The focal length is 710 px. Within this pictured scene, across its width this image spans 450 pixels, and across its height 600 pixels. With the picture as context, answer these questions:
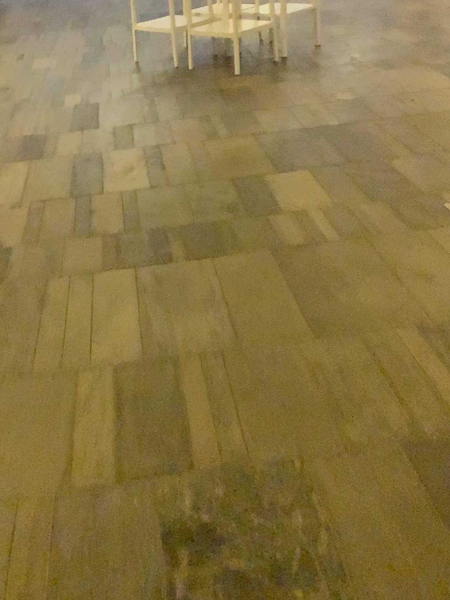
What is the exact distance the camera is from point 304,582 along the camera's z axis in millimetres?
1383

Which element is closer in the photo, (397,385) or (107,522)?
(107,522)

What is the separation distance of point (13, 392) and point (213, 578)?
0.82 m

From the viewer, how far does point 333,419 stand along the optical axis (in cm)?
177

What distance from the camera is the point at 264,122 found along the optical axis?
3.95 metres

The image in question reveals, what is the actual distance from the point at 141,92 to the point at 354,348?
3.22 metres

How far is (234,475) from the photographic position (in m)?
1.63

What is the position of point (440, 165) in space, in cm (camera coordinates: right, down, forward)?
(97, -61, 321)

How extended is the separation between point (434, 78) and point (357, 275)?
2638 mm

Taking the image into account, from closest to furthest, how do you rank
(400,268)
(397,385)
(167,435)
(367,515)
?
(367,515) → (167,435) → (397,385) → (400,268)

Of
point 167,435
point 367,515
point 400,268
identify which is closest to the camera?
point 367,515

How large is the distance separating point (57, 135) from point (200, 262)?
1877 mm

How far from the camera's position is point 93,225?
2.87 m

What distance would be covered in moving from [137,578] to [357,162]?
7.80ft

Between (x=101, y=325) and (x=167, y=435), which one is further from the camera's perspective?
(x=101, y=325)

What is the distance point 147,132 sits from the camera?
3.91 metres

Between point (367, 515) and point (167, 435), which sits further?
point (167, 435)

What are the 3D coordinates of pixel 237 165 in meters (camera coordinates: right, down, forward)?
(0.06, -0.65, 3.37)

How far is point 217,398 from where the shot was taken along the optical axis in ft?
6.11

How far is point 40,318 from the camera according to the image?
7.44 ft

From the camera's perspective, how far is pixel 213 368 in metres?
1.98

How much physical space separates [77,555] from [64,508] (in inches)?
5.2

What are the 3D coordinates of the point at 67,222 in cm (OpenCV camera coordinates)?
(-66, -33, 291)
